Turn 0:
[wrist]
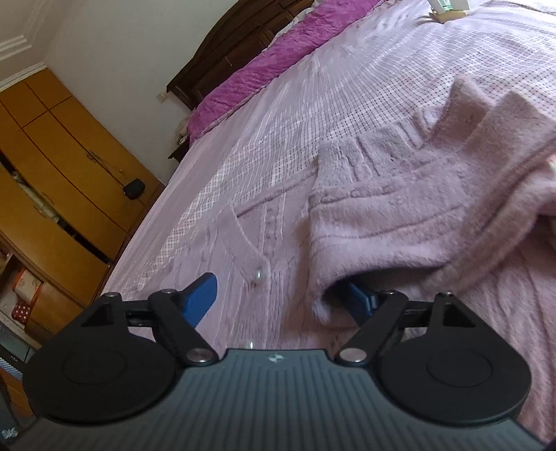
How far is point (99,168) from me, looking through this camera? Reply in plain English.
It's about 80.8 inches away.
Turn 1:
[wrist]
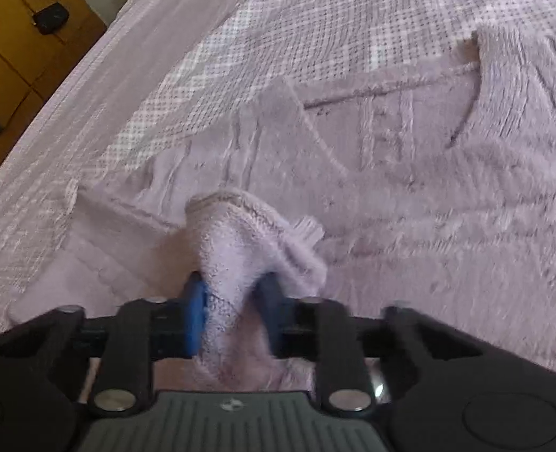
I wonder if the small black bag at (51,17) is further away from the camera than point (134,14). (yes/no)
Yes
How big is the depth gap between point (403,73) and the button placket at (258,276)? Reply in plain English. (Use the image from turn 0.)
Estimated 3.0 inches.
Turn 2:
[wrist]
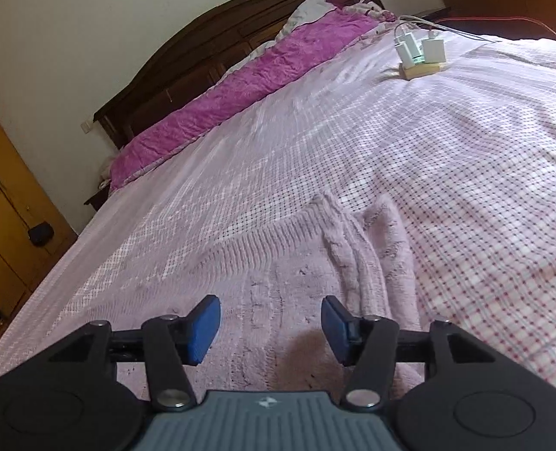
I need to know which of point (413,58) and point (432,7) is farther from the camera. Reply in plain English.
Point (432,7) is further.
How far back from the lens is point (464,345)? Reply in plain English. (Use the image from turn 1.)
I'd estimate 3.0 inches.
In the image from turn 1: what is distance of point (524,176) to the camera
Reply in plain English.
It's 6.9 inches away.
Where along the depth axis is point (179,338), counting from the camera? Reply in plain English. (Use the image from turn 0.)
Estimated at 2.5 inches.
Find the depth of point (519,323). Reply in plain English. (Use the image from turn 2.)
Depth: 4.8 inches.
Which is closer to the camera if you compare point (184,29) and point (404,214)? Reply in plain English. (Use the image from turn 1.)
Point (404,214) is nearer.
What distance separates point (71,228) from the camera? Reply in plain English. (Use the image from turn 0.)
Roughly 64.0 inches from the viewpoint.
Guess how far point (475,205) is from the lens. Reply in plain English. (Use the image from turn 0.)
Roughly 4.9 inches.
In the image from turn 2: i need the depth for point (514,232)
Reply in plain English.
Maybe 6.6 inches.
